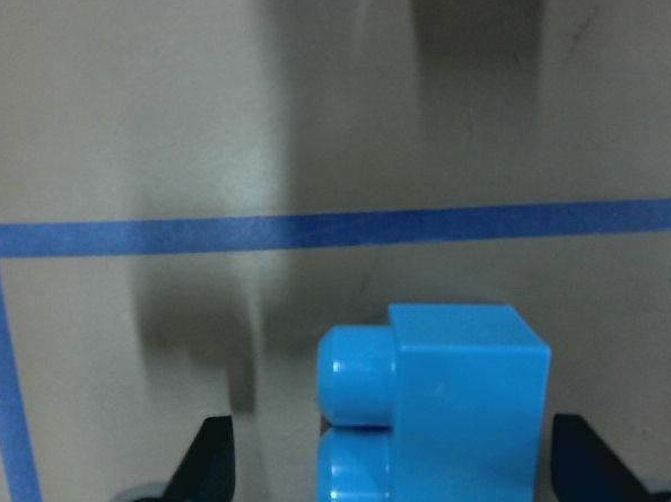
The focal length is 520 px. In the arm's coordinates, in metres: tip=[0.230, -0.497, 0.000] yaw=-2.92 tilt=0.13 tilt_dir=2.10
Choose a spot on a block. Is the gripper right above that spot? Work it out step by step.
Block: pixel (442, 413)
Spot straight below the gripper: (394, 421)
Error right in the picture ≈ 0.008 m
Error up in the picture ≈ 0.022 m
Picture right, in the arm's axes = (cos(yaw), sin(yaw)) = (cos(-2.92), sin(-2.92)) = (-0.976, -0.220)
Picture up, in the arm's axes = (-sin(yaw), cos(yaw)) = (0.220, -0.976)
Move = error right × picture right + error up × picture up = 0.008 × (-0.976, -0.220) + 0.022 × (0.220, -0.976) = (-0.003, -0.023) m
Target = tip + move = (0.230, -0.497) + (-0.003, -0.023) = (0.227, -0.520) m
Length of the move = √((-0.003)² + (-0.023)²) = 0.023 m
Lined up (within 0.02 m)? 0.023 ≥ 0.02, so no
